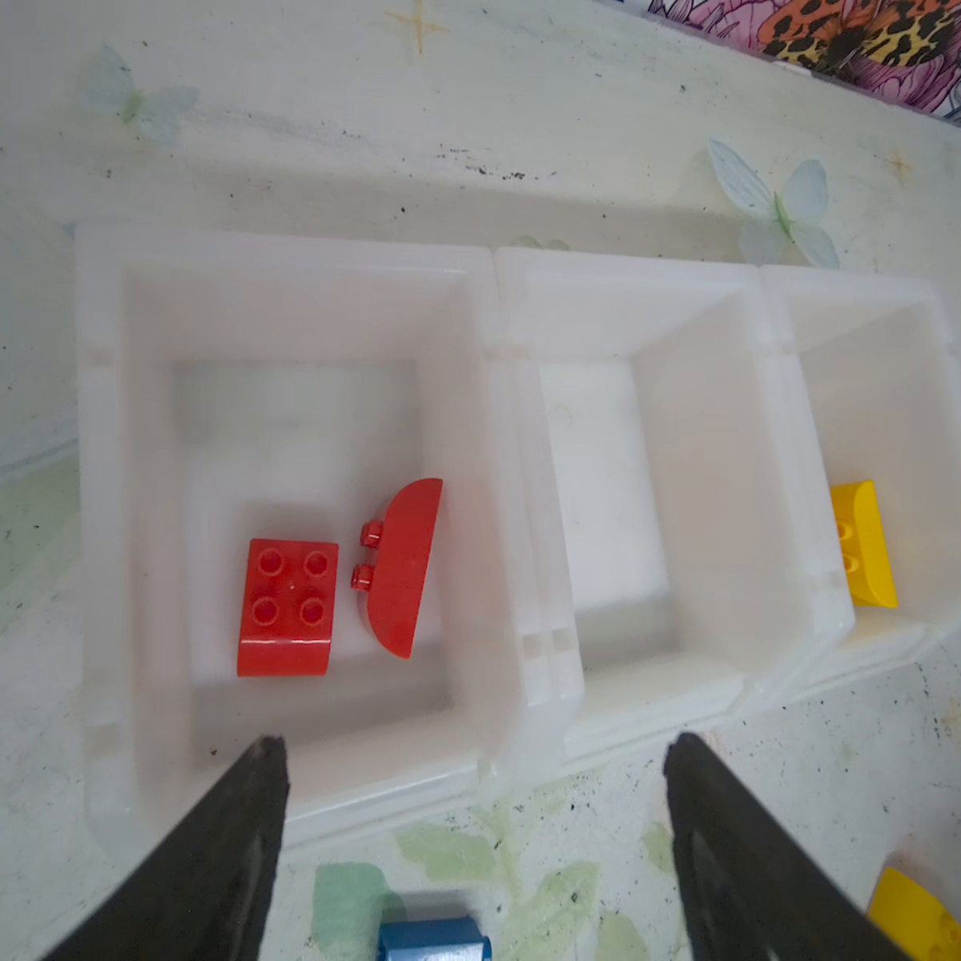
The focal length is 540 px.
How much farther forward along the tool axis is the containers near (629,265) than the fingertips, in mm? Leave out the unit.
151
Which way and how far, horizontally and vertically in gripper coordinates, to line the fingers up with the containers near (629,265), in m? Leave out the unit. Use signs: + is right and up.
0.055, 0.059
